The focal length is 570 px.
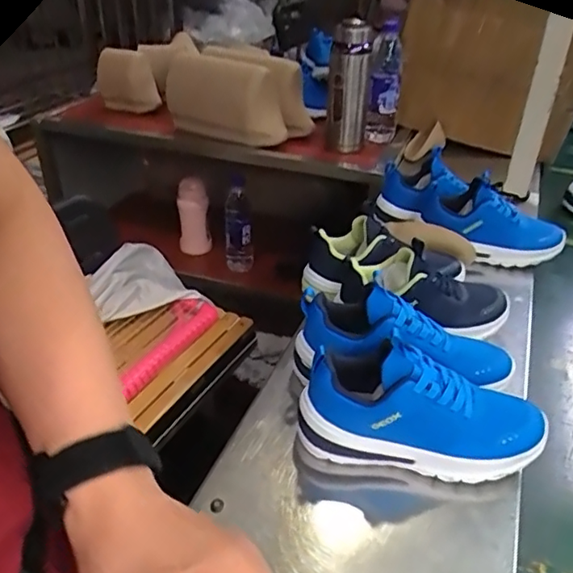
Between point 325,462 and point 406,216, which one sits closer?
point 325,462

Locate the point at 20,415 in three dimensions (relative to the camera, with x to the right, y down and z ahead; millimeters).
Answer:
(-140, 68, 298)

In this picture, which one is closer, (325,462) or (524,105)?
(325,462)

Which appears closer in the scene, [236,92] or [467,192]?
[467,192]

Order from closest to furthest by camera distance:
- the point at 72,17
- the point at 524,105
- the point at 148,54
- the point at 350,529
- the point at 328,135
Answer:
the point at 350,529, the point at 524,105, the point at 328,135, the point at 148,54, the point at 72,17

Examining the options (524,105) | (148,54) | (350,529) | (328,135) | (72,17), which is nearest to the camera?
(350,529)

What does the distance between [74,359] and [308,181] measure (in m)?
0.950

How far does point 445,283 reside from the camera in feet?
2.141

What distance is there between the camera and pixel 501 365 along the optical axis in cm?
58.2

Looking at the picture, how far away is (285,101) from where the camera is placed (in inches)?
44.61

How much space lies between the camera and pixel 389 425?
490mm

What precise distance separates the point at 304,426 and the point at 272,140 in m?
0.744

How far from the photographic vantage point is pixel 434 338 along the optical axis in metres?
0.567

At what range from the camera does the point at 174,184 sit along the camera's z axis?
1.485m

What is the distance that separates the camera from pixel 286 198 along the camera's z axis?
4.151ft

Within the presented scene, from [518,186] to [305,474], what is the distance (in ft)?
2.389

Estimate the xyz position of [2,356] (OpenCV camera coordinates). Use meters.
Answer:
(-0.151, 0.037, 0.301)

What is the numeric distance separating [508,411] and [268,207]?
0.877 metres

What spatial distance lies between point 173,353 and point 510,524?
0.674 m

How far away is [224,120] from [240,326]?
0.411 meters

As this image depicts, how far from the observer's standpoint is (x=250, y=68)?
1.068 metres

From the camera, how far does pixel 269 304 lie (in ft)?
4.295

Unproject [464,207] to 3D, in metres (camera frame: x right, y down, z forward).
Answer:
(0.267, -0.119, 0.848)
